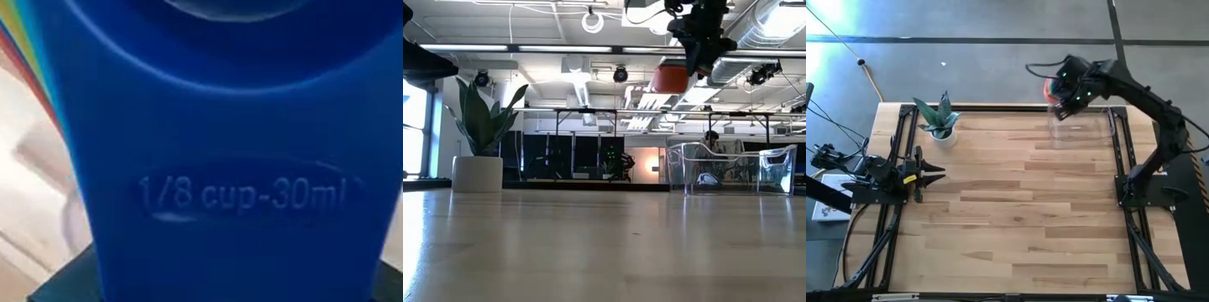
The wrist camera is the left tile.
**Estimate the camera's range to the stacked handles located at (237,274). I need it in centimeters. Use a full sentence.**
The stacked handles located at (237,274) lie at roughly 7.4 cm from the camera.

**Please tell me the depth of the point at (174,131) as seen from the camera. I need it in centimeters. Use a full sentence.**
The distance from the camera to the point at (174,131) comes out to 6.5 cm.

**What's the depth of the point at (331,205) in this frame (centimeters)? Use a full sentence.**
The camera depth at the point at (331,205) is 6.9 cm.

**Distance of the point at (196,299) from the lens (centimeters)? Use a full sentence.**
The point at (196,299) appears at a camera distance of 7.6 cm.

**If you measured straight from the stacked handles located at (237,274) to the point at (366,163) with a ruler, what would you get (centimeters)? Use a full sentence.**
The direct distance between the stacked handles located at (237,274) and the point at (366,163) works out to 2.2 cm.

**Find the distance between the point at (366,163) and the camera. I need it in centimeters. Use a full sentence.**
Relative to the camera, the point at (366,163) sits at a depth of 6.7 cm.

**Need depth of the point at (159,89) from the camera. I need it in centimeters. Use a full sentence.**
Seen from the camera, the point at (159,89) lies at a depth of 6.3 cm.

